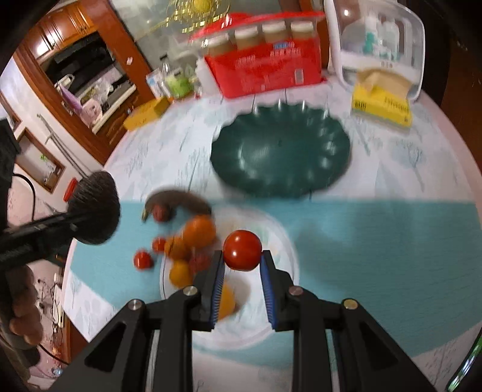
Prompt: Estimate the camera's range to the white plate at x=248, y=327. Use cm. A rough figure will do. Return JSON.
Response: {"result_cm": 19}

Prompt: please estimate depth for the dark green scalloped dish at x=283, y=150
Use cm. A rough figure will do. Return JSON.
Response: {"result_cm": 29}

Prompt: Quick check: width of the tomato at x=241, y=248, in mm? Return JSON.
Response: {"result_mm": 25}

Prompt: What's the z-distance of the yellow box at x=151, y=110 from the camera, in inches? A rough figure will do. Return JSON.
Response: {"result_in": 20}

